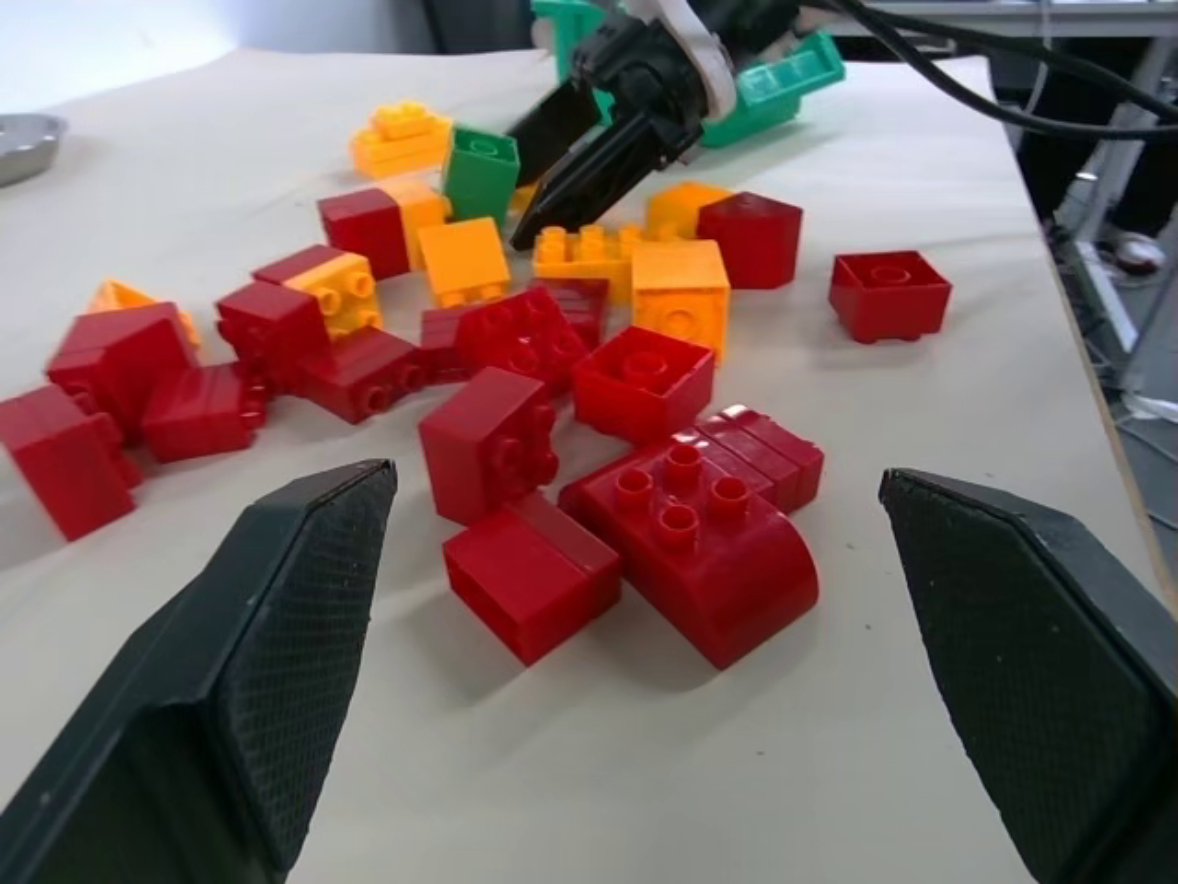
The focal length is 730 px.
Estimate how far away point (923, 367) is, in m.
0.248
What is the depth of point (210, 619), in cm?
6.2
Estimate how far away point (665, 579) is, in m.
0.161
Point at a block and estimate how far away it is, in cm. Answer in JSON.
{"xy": [481, 172], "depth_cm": 31.6}
